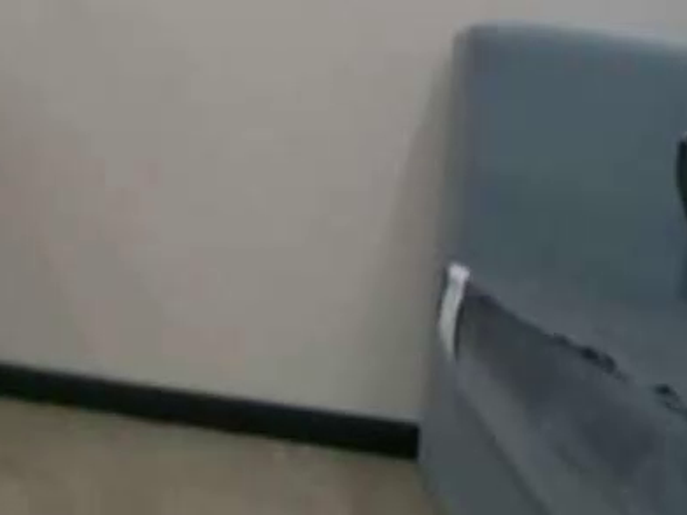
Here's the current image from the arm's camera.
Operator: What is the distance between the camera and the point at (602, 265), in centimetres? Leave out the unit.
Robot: 134.2
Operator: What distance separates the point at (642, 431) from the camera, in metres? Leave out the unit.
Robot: 0.665
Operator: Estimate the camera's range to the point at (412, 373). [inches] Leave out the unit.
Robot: 60.4
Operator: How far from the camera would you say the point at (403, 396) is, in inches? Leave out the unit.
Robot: 60.5
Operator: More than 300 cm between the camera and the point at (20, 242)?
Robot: No
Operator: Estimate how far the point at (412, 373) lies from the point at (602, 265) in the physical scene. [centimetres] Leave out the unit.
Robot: 36.0
